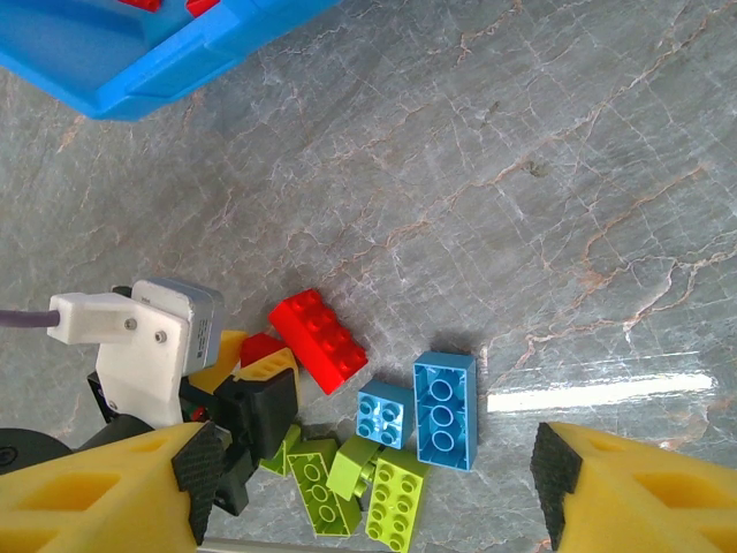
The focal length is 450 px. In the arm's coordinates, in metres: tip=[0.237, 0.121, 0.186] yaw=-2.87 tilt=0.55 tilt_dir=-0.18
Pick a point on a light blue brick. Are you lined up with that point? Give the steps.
Light blue brick: pixel (446, 410)
Where the gripper would land: (530, 276)
Offset right in the image ≈ -0.039 m
Offset up in the image ≈ -0.084 m
Image right, in the arm's axes = (cos(yaw), sin(yaw)) = (cos(-2.87), sin(-2.87)) = (-0.963, -0.268)
Image up, in the arm's axes = (-sin(yaw), cos(yaw)) = (0.268, -0.963)
Move = offset right * image right + offset up * image up = -0.039 * (-0.963, -0.268) + (-0.084) * (0.268, -0.963) = (0.015, 0.091) m
New position = tip + move = (0.237, 0.121) + (0.015, 0.091) = (0.252, 0.212) m
Length of the move = sqrt(0.015^2 + 0.091^2) = 0.092 m
Lined up (within 0.02 m)? 0.092 >= 0.02, so no
